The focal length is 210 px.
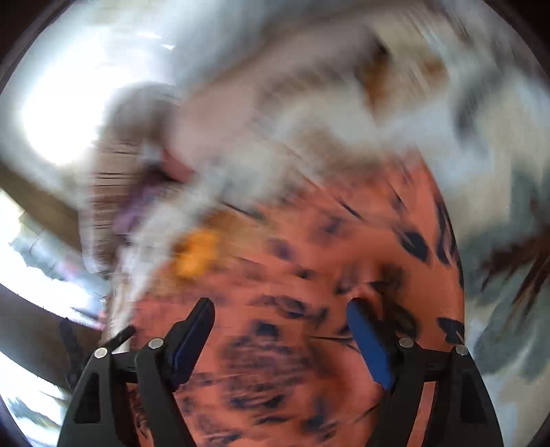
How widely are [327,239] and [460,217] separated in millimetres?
76

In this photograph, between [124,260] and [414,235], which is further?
[124,260]

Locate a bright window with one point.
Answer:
(51, 120)

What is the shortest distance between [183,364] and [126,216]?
545mm

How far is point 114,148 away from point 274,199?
1.148 ft

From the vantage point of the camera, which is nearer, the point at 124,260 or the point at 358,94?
the point at 358,94

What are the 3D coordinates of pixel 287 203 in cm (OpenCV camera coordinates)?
(0.7, -2.9, 15.7)

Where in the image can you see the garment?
(309,275)

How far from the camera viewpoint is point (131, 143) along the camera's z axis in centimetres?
30.4

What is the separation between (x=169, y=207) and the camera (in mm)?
383

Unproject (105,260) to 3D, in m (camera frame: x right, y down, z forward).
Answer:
(-0.655, 0.069, 0.600)

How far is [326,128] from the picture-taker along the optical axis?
176mm

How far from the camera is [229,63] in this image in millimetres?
240

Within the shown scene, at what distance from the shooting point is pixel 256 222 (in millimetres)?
170

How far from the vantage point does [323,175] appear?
0.480ft

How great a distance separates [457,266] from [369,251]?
0.047 metres

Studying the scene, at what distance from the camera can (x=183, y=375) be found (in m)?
0.063

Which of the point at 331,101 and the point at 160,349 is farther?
the point at 331,101

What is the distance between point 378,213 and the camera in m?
0.104
